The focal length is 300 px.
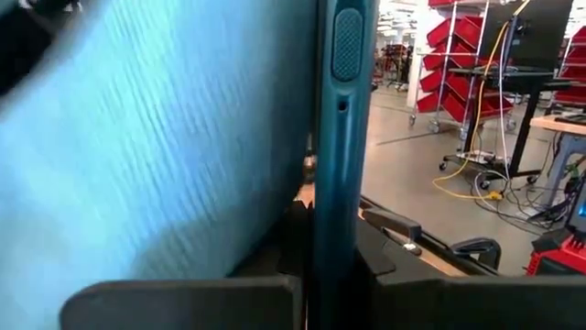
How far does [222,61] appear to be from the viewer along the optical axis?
0.239 ft

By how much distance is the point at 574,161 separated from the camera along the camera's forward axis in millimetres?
2220

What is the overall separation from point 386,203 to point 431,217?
1.143ft

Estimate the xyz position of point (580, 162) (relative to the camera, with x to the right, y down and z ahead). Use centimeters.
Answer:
(205.9, -1.6, 210.6)

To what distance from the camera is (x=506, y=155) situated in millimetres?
2807

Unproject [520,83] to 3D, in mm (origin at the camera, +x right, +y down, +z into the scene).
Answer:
(1850, -653, 2379)

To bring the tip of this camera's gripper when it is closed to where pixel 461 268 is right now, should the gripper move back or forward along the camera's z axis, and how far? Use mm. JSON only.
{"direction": "forward", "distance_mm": 350}

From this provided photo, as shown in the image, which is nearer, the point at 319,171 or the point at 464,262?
the point at 319,171

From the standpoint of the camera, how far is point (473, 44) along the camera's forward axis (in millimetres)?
3585

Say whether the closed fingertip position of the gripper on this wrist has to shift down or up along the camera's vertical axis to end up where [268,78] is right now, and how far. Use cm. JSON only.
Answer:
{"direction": "up", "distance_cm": 4.1}

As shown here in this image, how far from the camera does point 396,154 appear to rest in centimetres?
345.3

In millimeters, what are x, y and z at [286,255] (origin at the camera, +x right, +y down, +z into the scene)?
(-1, 20, 66)

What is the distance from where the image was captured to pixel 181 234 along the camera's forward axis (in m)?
0.077

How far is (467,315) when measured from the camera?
36 millimetres

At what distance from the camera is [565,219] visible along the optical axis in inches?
84.00

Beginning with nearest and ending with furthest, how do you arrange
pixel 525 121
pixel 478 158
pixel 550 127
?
pixel 550 127
pixel 525 121
pixel 478 158

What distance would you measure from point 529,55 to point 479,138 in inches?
36.02

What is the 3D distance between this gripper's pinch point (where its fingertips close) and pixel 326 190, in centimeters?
4.3

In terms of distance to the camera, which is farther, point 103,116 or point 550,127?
point 550,127

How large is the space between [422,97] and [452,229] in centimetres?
279.3

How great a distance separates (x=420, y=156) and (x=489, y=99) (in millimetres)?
883

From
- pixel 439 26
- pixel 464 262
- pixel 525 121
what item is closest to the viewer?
pixel 464 262

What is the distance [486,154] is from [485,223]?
101.6cm

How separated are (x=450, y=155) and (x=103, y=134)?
3.654 meters

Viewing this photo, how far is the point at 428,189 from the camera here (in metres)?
2.660

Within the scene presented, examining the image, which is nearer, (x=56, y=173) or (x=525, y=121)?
(x=56, y=173)

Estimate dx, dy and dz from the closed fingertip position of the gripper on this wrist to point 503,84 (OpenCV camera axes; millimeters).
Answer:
(1726, -675, 2309)
